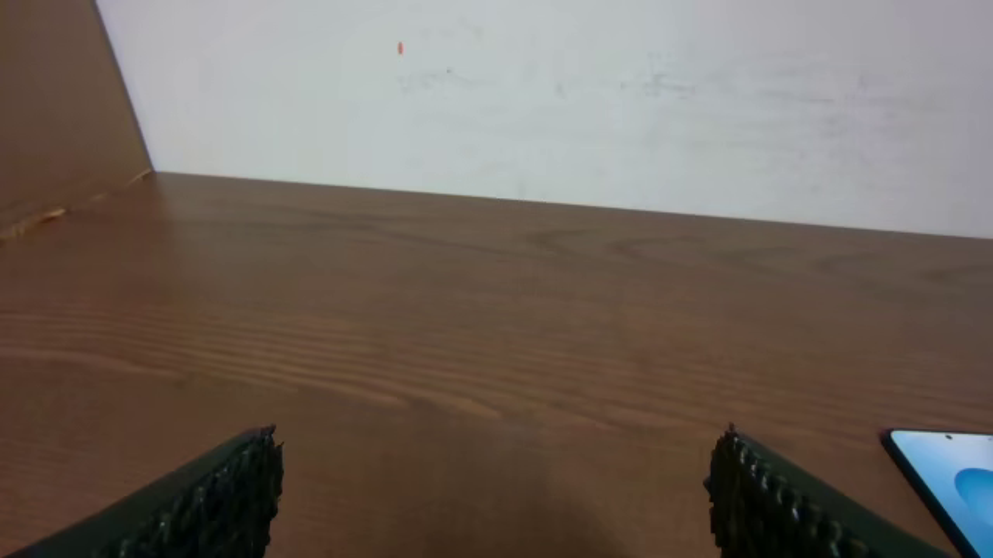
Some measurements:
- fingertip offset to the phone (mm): right 258, down 150 and forward 145
